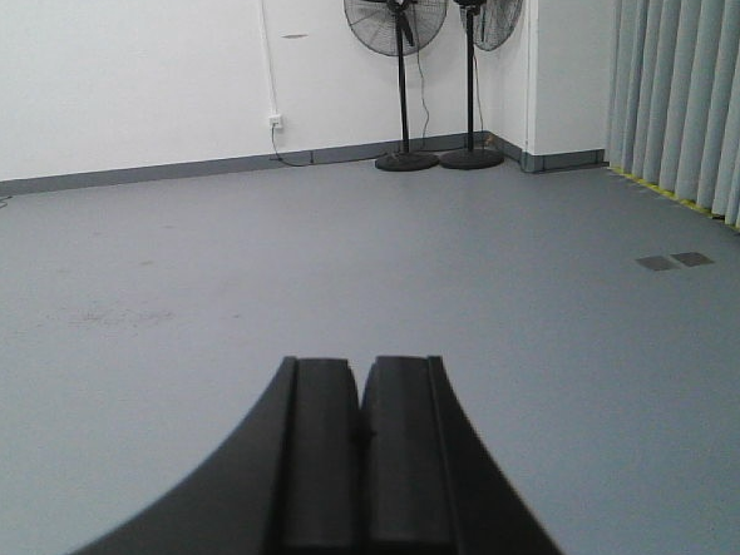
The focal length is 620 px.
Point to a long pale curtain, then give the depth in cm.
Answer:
(699, 94), 252.0 cm

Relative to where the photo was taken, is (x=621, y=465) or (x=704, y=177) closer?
(x=621, y=465)

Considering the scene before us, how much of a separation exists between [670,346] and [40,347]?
1.927 meters

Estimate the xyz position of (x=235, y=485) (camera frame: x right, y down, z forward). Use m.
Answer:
(-0.020, 0.031, 0.094)

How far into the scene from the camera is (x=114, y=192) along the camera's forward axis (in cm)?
368.5

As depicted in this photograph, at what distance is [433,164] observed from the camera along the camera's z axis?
3659 millimetres

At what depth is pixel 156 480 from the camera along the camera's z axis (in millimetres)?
1436

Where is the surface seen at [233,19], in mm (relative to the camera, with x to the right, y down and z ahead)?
(-787, -1497, 3518)

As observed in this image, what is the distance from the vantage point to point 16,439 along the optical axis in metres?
1.609

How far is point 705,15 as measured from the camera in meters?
2.401

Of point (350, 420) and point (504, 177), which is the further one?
point (504, 177)

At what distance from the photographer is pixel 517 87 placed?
11.120ft

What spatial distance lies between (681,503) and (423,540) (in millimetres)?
1393

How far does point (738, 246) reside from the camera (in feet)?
7.642

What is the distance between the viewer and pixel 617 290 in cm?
209.6

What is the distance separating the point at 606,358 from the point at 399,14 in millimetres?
2488

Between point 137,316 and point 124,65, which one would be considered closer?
point 137,316

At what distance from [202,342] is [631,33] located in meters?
2.430
